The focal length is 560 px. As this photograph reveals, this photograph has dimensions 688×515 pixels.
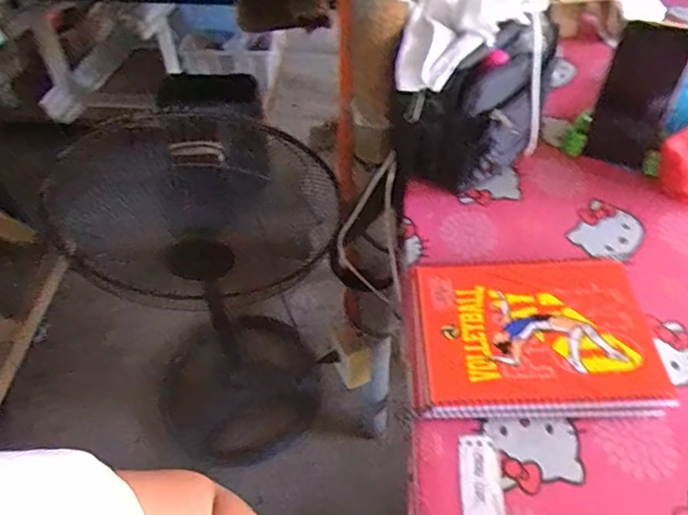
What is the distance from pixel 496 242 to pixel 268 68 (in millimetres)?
1686

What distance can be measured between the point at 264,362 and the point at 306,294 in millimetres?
242

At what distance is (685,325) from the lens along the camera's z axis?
524 mm

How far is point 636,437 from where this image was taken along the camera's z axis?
1.508 feet

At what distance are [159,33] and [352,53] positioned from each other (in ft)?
5.142

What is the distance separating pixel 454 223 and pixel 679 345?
0.806 ft

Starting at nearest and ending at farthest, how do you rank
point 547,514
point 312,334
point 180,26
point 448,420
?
point 547,514 → point 448,420 → point 312,334 → point 180,26

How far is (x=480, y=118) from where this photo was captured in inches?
22.60

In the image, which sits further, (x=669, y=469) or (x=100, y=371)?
(x=100, y=371)

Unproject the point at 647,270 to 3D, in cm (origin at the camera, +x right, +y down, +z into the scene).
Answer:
(30.7, 1.4, 56.4)

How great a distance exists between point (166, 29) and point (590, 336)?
1797mm

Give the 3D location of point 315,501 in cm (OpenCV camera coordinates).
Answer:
(-6.3, 54.7, 124.7)

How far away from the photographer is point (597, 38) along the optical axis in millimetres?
865

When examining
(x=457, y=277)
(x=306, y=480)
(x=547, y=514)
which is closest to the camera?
(x=547, y=514)

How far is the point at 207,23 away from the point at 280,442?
1.259m

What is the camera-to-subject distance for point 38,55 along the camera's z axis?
6.156 feet

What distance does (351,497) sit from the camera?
4.070ft

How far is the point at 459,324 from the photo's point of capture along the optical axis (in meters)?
0.512

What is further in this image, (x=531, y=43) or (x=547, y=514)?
(x=531, y=43)

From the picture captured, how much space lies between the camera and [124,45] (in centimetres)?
210.0

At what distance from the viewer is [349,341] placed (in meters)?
1.007

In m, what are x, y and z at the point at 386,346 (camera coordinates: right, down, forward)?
(0.077, 0.160, 1.003)

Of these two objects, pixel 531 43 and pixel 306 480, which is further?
pixel 306 480
